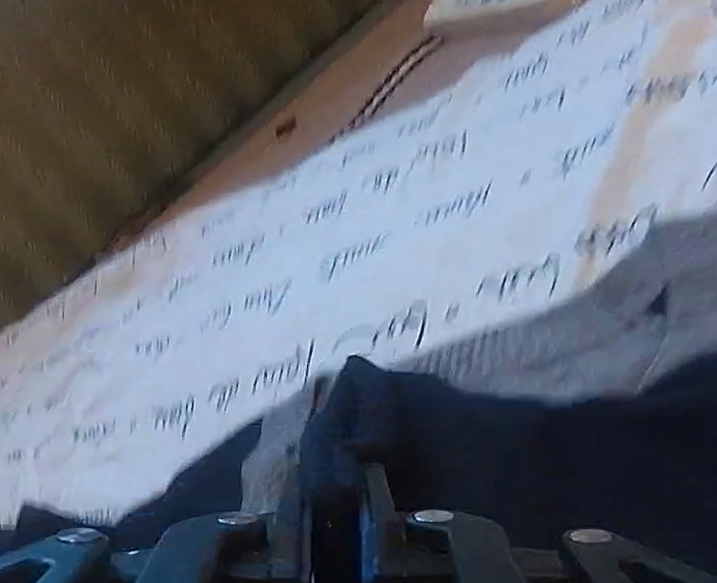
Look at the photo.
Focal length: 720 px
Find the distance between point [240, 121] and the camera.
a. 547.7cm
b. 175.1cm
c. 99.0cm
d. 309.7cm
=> c
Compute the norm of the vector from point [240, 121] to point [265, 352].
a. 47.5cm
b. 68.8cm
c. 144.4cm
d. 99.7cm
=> b
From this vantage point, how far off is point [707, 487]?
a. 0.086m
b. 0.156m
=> b
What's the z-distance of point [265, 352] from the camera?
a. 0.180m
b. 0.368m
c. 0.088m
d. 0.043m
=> b
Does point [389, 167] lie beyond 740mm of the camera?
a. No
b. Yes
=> a
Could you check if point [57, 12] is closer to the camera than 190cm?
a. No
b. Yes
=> b
